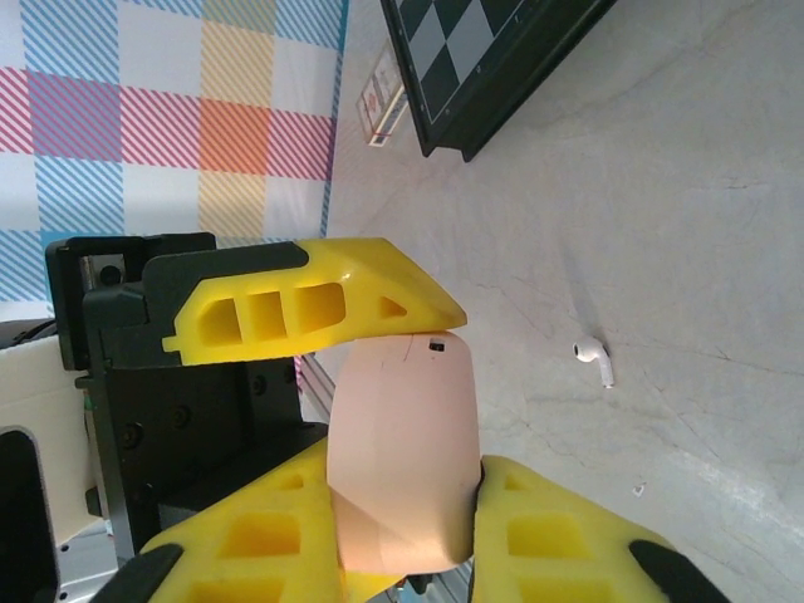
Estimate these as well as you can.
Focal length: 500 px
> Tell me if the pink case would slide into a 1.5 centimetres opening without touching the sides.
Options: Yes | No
No
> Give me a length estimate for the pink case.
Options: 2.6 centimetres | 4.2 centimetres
4.2 centimetres
